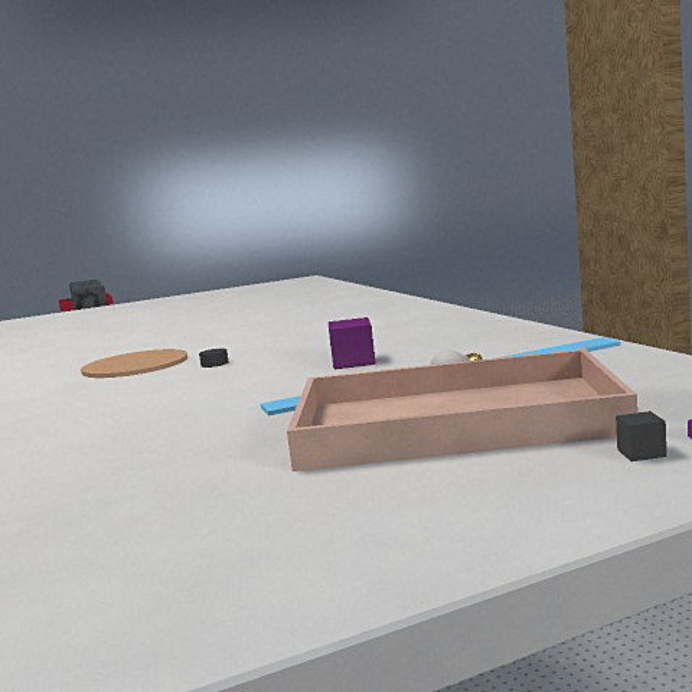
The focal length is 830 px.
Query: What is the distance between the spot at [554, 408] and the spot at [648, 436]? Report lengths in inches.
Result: approximately 2.0 in
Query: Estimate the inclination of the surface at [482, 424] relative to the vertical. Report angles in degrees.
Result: approximately 0°
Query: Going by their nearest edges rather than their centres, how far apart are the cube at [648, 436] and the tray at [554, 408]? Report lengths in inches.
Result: approximately 0.7 in
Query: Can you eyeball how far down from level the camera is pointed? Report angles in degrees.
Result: approximately 11°
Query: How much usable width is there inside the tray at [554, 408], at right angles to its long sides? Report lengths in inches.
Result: approximately 4.1 in
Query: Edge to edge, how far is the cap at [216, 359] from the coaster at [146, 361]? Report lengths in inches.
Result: approximately 1.1 in
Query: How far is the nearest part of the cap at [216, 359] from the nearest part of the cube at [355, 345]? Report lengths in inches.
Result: approximately 3.8 in
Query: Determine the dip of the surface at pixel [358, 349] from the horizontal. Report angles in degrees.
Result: approximately 90°
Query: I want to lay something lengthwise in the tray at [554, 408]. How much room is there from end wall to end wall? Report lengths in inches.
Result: approximately 6.6 in
